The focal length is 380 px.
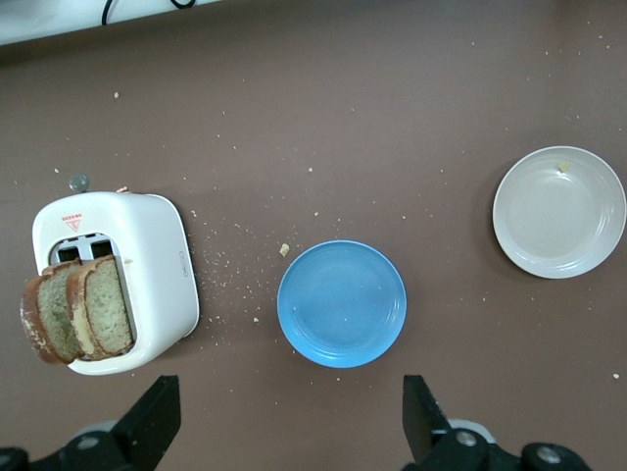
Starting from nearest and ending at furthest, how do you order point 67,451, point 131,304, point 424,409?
point 67,451 < point 424,409 < point 131,304

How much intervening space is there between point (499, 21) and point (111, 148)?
2.080ft

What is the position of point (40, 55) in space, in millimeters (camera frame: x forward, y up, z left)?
(596, 292, 437)

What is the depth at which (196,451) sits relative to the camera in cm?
62.5

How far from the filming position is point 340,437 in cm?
61.6

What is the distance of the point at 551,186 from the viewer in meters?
0.571

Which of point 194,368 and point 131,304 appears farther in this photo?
point 194,368

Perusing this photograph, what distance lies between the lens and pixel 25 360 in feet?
2.047

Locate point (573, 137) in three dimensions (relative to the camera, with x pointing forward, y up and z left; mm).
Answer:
(577, 156, -394)

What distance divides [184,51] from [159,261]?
1.105 feet

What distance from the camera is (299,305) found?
0.599 meters

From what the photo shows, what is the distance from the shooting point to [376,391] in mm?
610

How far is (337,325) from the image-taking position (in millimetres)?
599

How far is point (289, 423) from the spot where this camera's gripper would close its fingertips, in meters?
0.513

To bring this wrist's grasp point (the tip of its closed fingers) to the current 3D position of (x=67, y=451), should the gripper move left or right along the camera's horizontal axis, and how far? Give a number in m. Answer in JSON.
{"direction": "left", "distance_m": 0.056}

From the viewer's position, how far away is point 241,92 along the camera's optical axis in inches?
23.22

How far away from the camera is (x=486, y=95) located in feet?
1.897

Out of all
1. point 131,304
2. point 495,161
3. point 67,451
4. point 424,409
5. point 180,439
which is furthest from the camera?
point 180,439

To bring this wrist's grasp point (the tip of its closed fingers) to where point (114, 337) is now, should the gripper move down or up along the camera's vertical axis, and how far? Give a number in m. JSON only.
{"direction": "down", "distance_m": 0.047}

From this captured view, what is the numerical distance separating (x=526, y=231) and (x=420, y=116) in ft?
0.779

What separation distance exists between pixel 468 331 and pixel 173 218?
0.490 metres

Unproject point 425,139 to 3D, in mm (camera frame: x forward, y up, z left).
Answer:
(585, 154, -168)

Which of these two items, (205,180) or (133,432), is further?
(205,180)

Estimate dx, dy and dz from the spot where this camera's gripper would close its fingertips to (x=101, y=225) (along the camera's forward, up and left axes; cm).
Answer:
(28.2, 8.0, 24.5)

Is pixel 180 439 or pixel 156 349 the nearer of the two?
pixel 156 349

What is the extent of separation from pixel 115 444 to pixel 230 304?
515mm

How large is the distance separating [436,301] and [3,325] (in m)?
0.708
